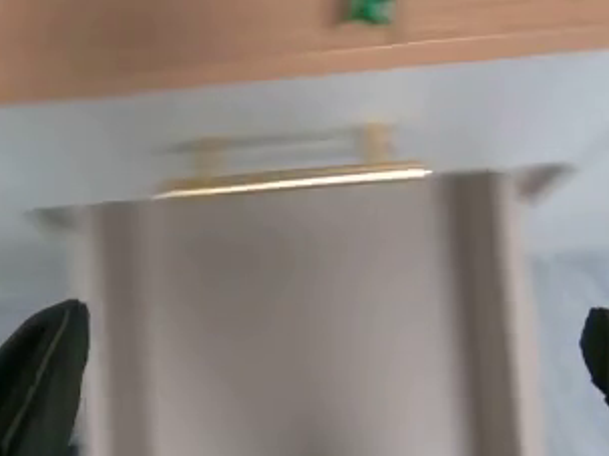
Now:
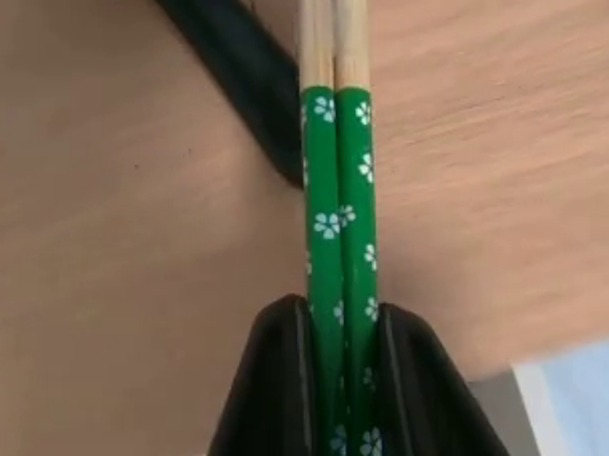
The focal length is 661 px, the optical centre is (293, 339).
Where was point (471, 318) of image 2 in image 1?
[475, 23]
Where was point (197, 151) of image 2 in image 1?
out of view
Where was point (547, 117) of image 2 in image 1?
out of view
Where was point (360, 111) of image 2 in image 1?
out of view
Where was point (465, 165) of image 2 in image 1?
out of view
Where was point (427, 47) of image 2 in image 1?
out of view
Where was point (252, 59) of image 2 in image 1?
out of view
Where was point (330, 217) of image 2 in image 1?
out of view
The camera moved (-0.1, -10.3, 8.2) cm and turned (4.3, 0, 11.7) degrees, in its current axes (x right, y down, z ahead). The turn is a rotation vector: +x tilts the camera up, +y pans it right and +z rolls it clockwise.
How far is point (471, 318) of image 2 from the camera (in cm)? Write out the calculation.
In image 1: (475, 23)
Lens distortion: small
Corrected for the turn = (475, 23) rotated by (-4.3, 0, -11.7) degrees = (408, 53)
Disparity in y = 53 − 318 = -265 px
Pixels from centre = 53 − 339 = -286 px
Depth = (focal length × move down − pixels from centre × move ahead) / disparity = (661 × (-10.3) − (-286) × 8.2) / (-265) = (-6808.3 − (-2345.2)) / (-265) = -4463.1 / (-265) = 16.8 cm
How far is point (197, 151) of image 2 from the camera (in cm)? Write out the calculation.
In image 1: out of view, so can't triangulate
Estimated depth ≈ 17.1 cm
